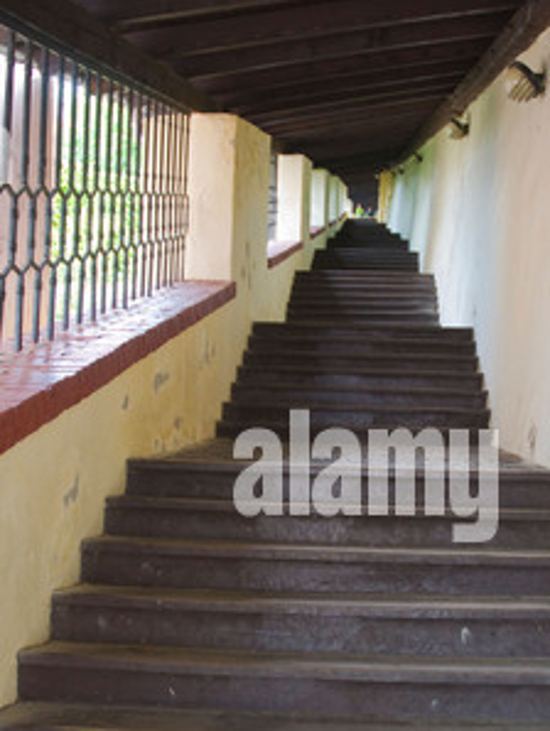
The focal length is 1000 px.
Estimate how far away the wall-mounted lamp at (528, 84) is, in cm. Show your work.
Opposite edges: (520, 60), (520, 103)
Actual span ≈ 21.5 cm
Span in the image = 103 − 60 = 43 px
Depth = focal length × actual span ÷ span in the image = 1000 × 21.5 ÷ 43 = 500.0 cm
